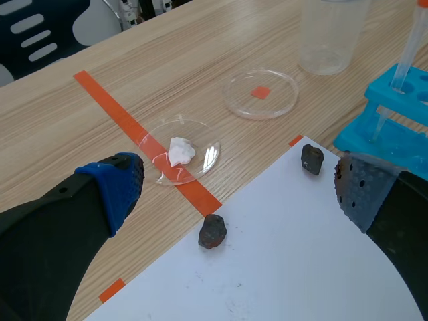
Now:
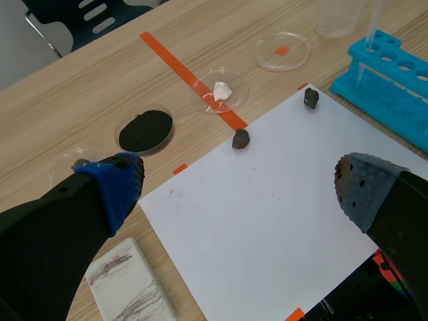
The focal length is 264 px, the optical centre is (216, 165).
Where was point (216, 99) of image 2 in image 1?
[172, 164]
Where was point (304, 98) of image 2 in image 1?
[302, 159]
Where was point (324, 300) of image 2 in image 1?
out of view
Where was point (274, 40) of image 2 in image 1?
[249, 79]
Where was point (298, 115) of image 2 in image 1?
[296, 185]
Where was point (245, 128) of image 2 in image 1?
[218, 209]
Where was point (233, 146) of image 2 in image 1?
[201, 245]
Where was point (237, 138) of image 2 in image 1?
[205, 233]
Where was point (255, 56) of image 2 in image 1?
[225, 100]
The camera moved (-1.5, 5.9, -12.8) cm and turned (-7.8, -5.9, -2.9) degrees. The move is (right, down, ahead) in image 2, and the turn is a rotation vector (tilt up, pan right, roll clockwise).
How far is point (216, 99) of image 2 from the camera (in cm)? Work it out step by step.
In image 1: (172, 164)
Lens distortion: small
Without the rotation = (172, 164) rotated by (7.8, 5.9, 2.9) degrees = (200, 126)
Shift in y = 126 - 99 = 27 px
Pixels from centre = 126 - 165 = -39 px
Depth = (focal length * move down - pixels from centre * move ahead) / shift = (264 * 5.9 - (-39) * (-12.8)) / 27 = (1557.6 - 499.2) / 27 = 1058.4 / 27 = 39.2 cm
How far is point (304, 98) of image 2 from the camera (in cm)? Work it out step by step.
In image 1: (302, 159)
Lens distortion: small
Without the rotation = (302, 159) rotated by (7.8, 5.9, 2.9) degrees = (336, 127)
Shift in x = 336 - 304 = 32 px
Pixels from centre = 336 - 216 = 120 px
Depth = (focal length * move right - pixels from centre * move ahead) / shift = (264 * (-1.5) - 120 * (-12.8)) / 32 = (-396 - (-1536)) / 32 = 1140 / 32 = 35.6 cm
